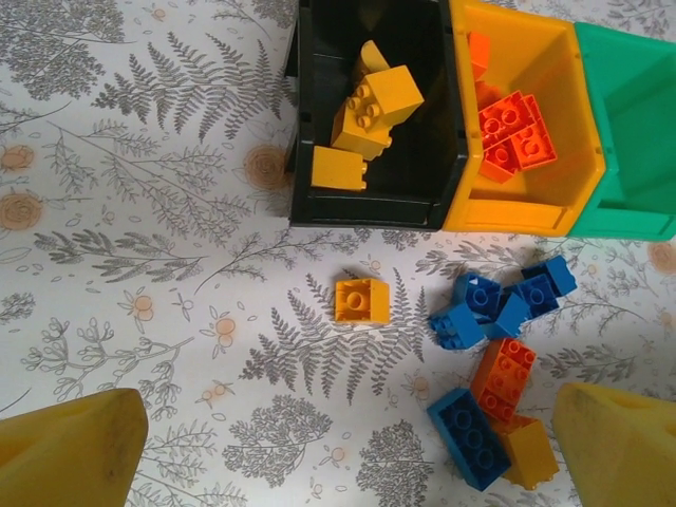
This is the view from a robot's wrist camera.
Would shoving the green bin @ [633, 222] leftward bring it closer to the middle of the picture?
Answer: yes
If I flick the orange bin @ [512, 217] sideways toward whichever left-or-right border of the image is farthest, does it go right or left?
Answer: left
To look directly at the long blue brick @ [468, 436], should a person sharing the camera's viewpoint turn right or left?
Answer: right
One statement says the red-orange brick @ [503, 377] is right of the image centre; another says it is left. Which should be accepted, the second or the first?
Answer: the first
